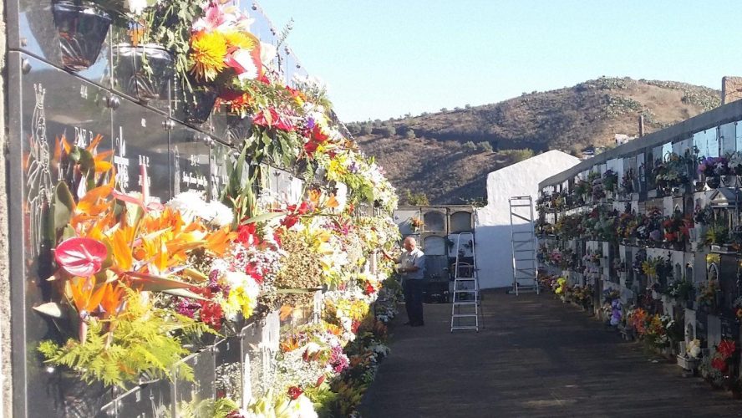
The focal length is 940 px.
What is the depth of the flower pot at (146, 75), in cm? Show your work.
Edge pixels: (114, 71), (171, 71)
Actual size ≈ 23.3 cm
Size in the image = 171 - 114 = 57 px
Depth = focal length · actual size / size in the image = 940 · 23.3 / 57 = 384.2 cm
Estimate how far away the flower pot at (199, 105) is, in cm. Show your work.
Edge pixels: (182, 107), (214, 107)
Actual size ≈ 16.3 cm
Size in the image = 214 - 182 = 32 px
Depth = focal length · actual size / size in the image = 940 · 16.3 / 32 = 478.8 cm
